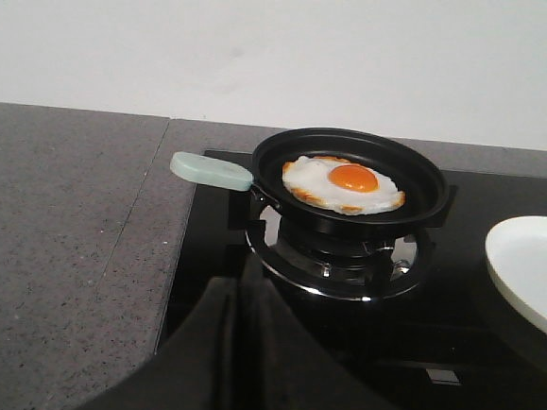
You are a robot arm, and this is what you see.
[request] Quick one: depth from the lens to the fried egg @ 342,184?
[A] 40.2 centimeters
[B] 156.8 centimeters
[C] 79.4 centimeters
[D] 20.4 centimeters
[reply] A
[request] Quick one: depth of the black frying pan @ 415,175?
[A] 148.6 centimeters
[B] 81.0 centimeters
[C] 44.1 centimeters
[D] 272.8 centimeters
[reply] C
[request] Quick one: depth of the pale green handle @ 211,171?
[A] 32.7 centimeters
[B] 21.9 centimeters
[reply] A
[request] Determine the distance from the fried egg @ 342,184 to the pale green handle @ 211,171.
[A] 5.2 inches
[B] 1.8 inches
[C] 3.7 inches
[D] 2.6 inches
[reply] A
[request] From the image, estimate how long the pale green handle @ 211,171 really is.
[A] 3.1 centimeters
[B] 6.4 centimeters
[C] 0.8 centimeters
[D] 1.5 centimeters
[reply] B
